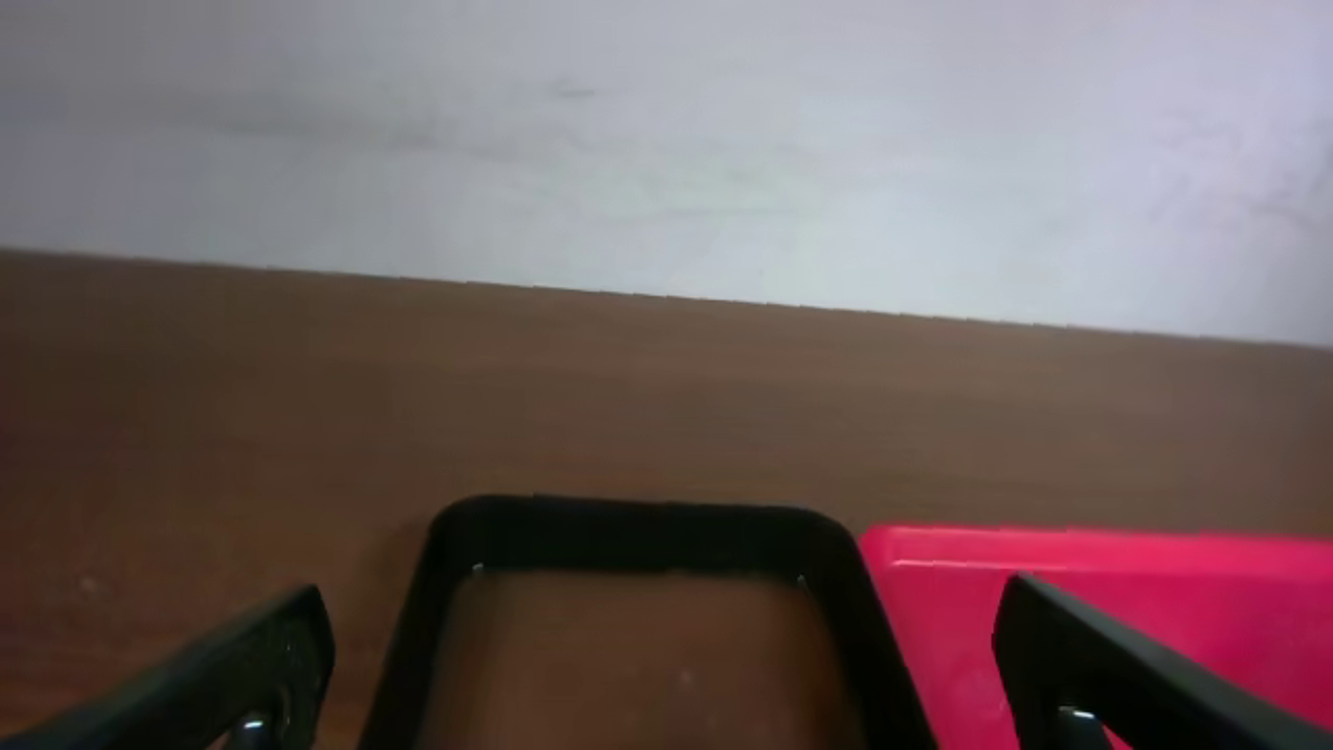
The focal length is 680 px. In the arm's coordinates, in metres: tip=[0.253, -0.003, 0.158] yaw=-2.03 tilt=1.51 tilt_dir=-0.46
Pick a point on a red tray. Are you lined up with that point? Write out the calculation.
Red tray: pixel (1125, 576)
Going straight down, the gripper lands: below the image
Offset right in the image ≈ 0.268 m
Offset up in the image ≈ 0.200 m
Image right, in the arm's axes = (cos(yaw), sin(yaw)) = (cos(-2.03), sin(-2.03)) = (-0.443, -0.896)
Image up, in the arm's axes = (-sin(yaw), cos(yaw)) = (0.896, -0.443)
Move = offset right × image right + offset up × image up = 0.268 × (-0.443, -0.896) + 0.200 × (0.896, -0.443) = (0.060, -0.329) m
New position = tip + move = (0.253, -0.003) + (0.060, -0.329) = (0.313, -0.332) m
Length of the move = √(0.060² + (-0.329)²) = 0.334 m
Lined up (within 0.02 m)? 0.334 ≥ 0.02, so no
